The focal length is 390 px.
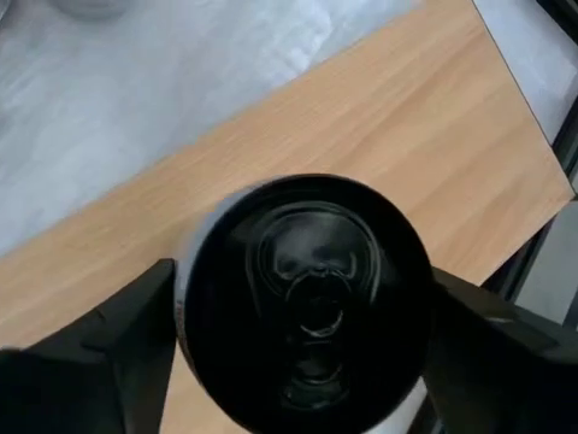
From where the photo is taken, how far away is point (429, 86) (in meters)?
0.296

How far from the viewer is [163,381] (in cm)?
8.4

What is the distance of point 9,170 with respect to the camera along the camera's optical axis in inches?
8.94

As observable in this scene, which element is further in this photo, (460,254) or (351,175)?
(460,254)

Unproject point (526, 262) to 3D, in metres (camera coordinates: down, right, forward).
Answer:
(0.040, 0.208, 0.365)

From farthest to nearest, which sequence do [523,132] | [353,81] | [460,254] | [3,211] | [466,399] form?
[523,132]
[460,254]
[353,81]
[3,211]
[466,399]

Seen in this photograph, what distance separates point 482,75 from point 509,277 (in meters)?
0.174

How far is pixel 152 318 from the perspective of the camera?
0.075 meters

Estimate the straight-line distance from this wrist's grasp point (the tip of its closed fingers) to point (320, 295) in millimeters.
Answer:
23

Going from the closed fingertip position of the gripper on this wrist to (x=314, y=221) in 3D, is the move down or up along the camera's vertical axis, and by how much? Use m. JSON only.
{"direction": "up", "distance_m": 0.018}

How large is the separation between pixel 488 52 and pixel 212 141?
0.775ft

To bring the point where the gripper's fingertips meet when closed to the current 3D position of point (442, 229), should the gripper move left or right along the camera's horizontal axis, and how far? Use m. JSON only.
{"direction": "right", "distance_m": 0.109}

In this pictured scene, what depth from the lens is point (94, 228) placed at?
0.202 meters

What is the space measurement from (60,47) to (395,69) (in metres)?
0.229

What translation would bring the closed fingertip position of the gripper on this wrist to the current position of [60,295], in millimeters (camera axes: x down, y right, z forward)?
(23, -119, 84)

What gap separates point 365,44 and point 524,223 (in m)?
0.187

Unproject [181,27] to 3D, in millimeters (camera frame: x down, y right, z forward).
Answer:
(-136, -78, 274)

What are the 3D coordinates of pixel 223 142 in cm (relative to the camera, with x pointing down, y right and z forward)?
(-4.4, -4.0, 23.2)

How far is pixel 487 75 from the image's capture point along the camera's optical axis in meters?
0.319

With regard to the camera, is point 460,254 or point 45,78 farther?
point 460,254

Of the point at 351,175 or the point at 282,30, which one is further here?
the point at 282,30

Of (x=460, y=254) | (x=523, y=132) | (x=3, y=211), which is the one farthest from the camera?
(x=523, y=132)

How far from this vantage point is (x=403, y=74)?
28.8cm

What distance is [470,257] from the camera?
300 millimetres

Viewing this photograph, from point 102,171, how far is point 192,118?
0.072m

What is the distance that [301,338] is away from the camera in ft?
0.284

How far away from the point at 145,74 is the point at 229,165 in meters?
0.098
